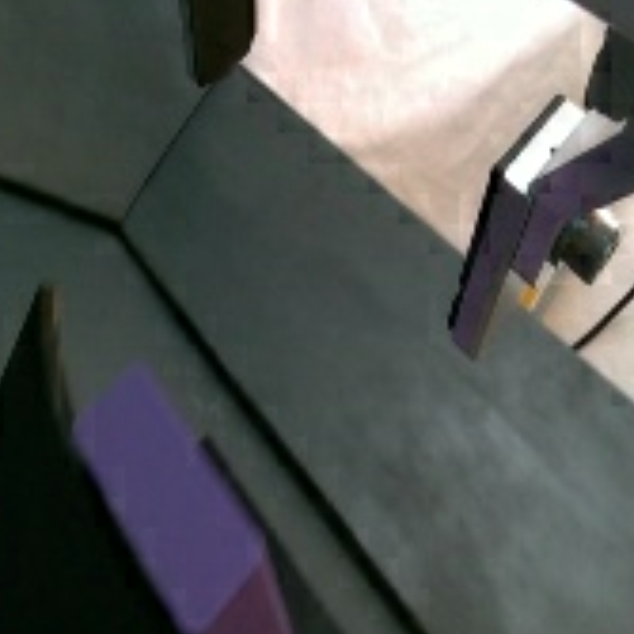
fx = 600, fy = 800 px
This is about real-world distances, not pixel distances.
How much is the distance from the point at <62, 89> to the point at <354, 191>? 24.4 centimeters.
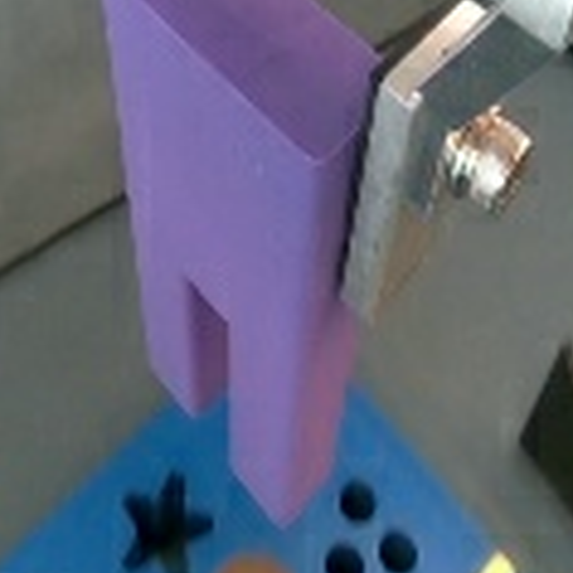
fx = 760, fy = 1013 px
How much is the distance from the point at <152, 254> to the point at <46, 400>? 30.0 centimeters.
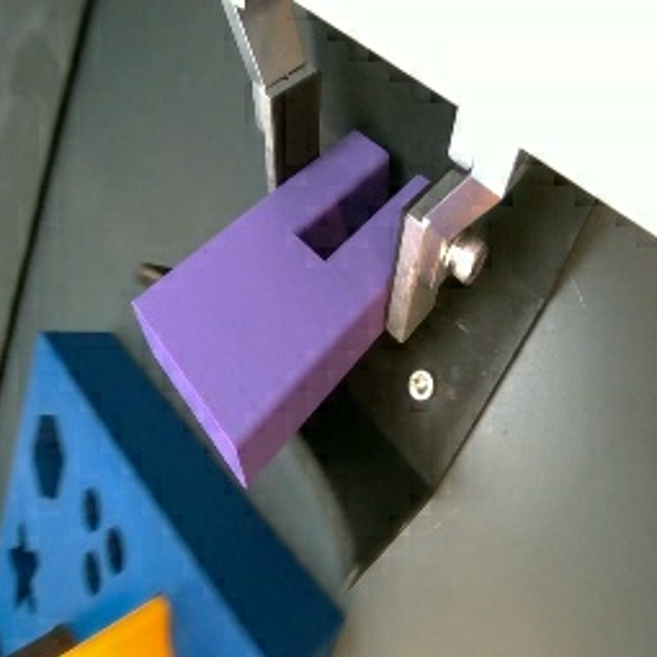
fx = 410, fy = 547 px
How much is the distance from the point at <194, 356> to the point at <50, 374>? 19.4 centimeters.
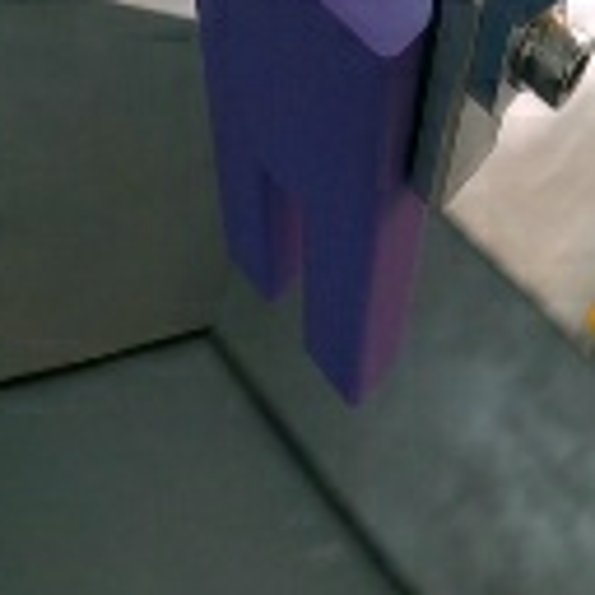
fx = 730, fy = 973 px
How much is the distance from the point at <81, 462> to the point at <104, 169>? 16.6 centimeters.
